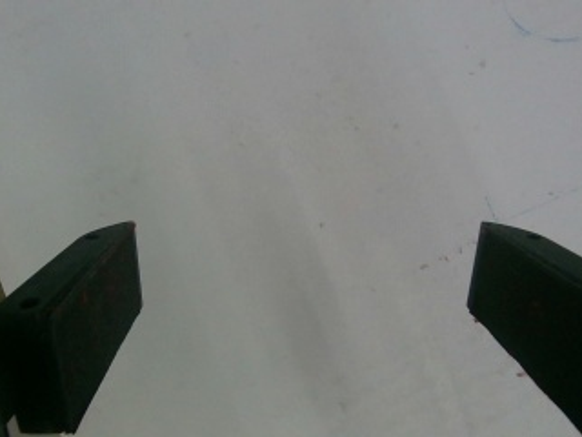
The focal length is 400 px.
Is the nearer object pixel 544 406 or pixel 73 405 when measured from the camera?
pixel 73 405

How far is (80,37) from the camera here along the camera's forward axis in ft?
0.663

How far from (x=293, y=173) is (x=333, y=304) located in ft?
0.232

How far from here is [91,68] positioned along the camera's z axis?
0.202 metres

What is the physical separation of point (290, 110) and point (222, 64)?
4.3cm

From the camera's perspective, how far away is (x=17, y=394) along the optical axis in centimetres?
6.1

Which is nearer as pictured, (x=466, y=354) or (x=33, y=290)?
(x=33, y=290)

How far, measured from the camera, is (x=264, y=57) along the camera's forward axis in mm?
208

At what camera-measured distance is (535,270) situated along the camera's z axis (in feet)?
0.265

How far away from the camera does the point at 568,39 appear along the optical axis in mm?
218

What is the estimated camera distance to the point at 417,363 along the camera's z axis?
20.8cm

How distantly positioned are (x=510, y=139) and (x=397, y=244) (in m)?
0.082

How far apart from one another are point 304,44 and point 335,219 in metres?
0.094

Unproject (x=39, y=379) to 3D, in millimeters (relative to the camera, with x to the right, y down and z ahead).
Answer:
(-40, 26, 60)

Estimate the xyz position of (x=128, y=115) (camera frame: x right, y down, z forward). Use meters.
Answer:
(-0.086, -0.054, 0.202)

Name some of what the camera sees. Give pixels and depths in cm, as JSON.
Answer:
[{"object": "white sheet", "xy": [291, 135], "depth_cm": 20.7}]

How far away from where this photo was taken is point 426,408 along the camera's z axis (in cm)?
20.7
